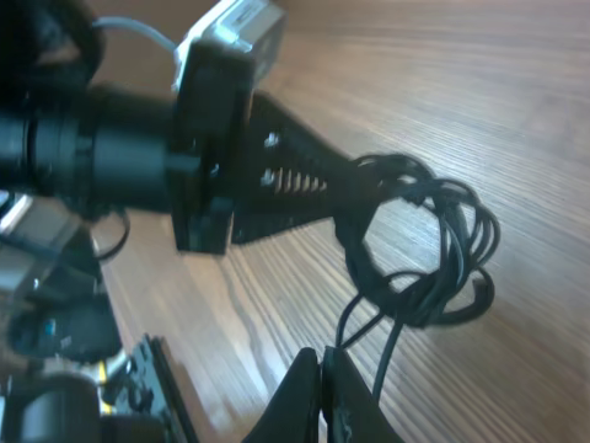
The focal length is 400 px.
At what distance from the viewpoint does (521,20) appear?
371 mm

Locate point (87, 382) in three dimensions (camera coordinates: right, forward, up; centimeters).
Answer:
(-17.7, 35.4, -13.8)

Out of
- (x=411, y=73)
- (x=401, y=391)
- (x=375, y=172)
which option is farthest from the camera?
(x=411, y=73)

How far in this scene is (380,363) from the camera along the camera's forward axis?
30.7cm

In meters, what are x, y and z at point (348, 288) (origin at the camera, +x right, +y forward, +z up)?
(0.050, 0.364, -0.061)

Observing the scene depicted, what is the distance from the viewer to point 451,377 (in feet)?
0.902

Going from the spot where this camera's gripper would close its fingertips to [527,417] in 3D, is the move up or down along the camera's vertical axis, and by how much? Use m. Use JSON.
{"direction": "down", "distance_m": 0.088}

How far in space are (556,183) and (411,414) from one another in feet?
0.663

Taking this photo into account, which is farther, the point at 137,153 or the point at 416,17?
the point at 416,17

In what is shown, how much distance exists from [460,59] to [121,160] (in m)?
0.364

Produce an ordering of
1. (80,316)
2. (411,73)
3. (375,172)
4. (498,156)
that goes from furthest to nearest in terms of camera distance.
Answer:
1. (80,316)
2. (411,73)
3. (498,156)
4. (375,172)

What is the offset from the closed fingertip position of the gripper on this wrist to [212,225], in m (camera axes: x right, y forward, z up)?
(-0.043, 0.086, 0.033)

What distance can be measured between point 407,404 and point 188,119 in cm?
25.0

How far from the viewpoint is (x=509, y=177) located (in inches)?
12.25

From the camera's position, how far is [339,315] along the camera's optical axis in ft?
1.171

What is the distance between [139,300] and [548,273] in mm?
514

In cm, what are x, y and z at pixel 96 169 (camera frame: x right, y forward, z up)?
(-8.0, 16.6, 2.1)

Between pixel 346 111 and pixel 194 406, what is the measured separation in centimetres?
36.9

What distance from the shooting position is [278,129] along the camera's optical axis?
7.58 inches

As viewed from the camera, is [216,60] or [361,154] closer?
[216,60]

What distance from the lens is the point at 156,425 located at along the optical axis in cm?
39.0

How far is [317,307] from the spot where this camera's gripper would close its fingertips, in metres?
0.287

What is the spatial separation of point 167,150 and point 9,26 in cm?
7.3

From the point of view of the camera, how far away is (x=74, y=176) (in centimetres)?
16.6

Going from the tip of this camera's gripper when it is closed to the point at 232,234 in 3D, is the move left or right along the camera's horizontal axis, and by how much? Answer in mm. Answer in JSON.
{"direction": "left", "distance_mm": 36}

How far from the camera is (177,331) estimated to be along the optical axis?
49.5 centimetres

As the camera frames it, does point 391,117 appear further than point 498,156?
Yes
